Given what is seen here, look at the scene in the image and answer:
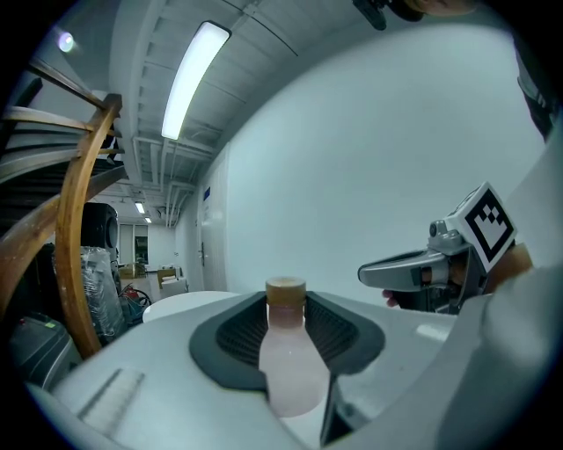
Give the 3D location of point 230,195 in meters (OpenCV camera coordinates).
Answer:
(-0.452, -0.253, 1.030)

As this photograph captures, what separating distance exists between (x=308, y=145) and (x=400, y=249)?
0.54 metres

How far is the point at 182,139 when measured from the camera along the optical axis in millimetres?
1081

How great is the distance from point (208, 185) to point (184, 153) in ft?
1.78

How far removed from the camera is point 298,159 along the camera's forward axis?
22.77 inches

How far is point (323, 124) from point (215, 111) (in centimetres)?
132.4

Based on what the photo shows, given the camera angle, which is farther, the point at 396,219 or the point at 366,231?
the point at 366,231

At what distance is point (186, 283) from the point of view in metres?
2.66

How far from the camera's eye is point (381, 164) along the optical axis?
1.165 ft

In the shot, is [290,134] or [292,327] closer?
[292,327]

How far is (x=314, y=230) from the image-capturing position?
0.52 meters

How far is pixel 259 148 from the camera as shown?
31.21 inches

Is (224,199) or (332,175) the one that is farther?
(224,199)

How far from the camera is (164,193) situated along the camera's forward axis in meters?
2.12

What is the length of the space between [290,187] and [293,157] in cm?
15.1

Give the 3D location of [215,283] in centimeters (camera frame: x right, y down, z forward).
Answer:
(-74.7, 60.9, 126.0)

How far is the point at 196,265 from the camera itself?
1.83 meters
